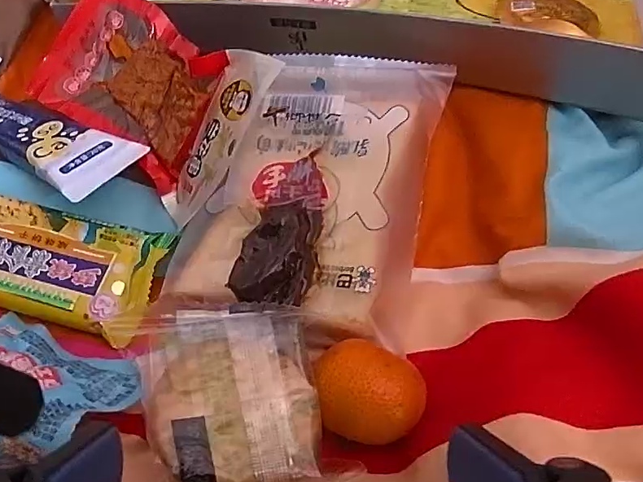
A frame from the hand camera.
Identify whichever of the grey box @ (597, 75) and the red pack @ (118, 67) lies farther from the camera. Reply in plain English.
Checking the grey box @ (597, 75) against the red pack @ (118, 67), the farther from the camera turns out to be the red pack.

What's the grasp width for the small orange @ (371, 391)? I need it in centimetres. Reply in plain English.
The span of the small orange @ (371, 391) from edge to edge is 3.5 cm.

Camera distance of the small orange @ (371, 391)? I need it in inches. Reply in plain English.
Along the camera's viewing axis, the small orange @ (371, 391) is 6.9 in out.

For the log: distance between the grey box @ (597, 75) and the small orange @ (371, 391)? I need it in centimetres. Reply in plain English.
The distance of the grey box @ (597, 75) from the small orange @ (371, 391) is about 16.9 cm.

